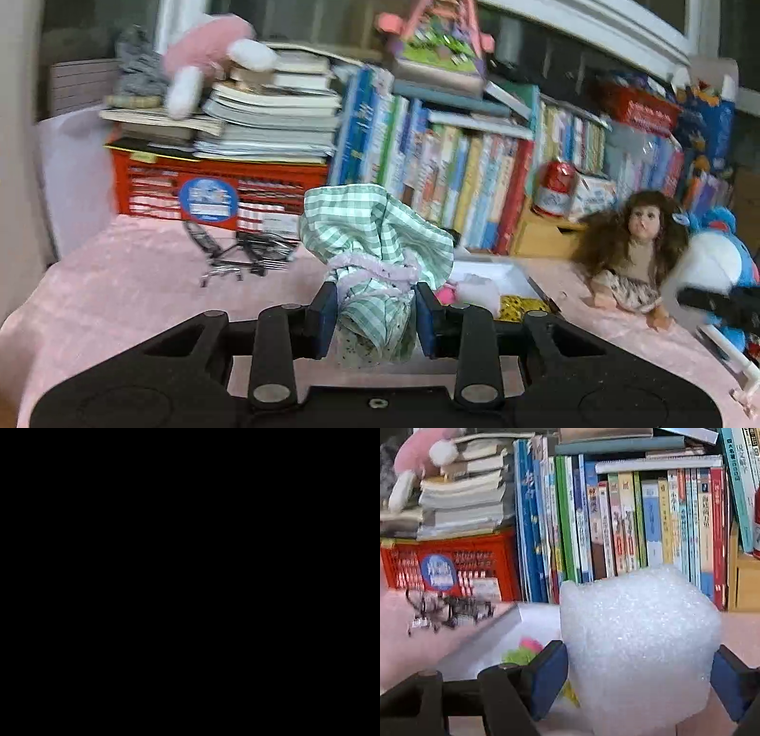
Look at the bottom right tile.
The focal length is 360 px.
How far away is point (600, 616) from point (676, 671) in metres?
0.033

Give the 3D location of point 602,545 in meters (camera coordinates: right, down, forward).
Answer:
(0.056, -0.062, 0.624)

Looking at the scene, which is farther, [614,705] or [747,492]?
[747,492]

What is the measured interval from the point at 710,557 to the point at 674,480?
0.454 feet

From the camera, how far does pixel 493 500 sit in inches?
23.81

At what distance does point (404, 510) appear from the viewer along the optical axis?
656 millimetres

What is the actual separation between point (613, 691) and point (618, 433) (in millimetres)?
518

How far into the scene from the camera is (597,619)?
127mm

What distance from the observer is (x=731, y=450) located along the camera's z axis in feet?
1.623

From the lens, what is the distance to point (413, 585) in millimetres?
786

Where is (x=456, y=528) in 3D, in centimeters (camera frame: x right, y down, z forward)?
(-20.8, -9.3, 64.4)

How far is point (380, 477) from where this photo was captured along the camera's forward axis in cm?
75.8

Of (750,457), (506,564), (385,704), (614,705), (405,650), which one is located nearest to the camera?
(385,704)

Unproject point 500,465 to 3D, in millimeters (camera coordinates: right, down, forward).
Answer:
(-127, -200, 615)

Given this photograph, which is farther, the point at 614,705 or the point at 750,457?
the point at 750,457

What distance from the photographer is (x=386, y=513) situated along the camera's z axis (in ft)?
2.199

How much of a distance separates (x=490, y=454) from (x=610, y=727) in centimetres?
58.7

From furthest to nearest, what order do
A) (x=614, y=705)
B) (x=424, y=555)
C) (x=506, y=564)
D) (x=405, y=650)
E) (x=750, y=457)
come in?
(x=424, y=555)
(x=506, y=564)
(x=405, y=650)
(x=750, y=457)
(x=614, y=705)

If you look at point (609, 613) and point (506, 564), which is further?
point (506, 564)

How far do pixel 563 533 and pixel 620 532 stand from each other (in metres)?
0.098

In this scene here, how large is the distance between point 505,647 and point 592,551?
22.3cm

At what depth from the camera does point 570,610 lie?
0.443 feet

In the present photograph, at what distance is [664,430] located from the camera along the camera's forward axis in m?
0.522
